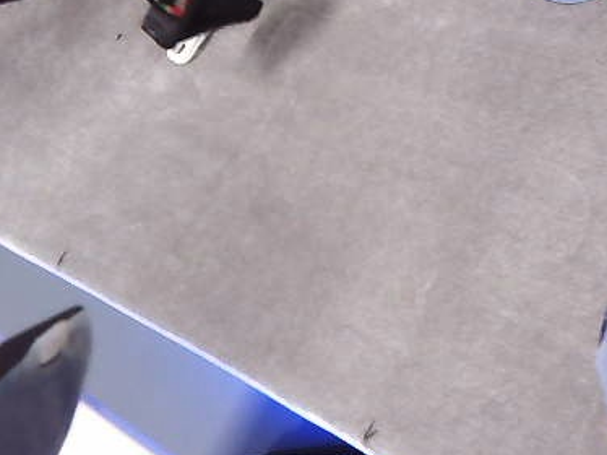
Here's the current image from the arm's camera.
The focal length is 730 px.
Q1. depth of point (328, 228)
(in m)
A1. 0.383

Q2. What depth does the camera see point (448, 252) at in m?
A2. 0.352

Q3. Is point (307, 381) more remote from the camera than point (142, 174)? Reply YES or NO.
A3. NO

Q4. How far off is point (258, 91) from whoever took this picture in m?
A4. 0.437

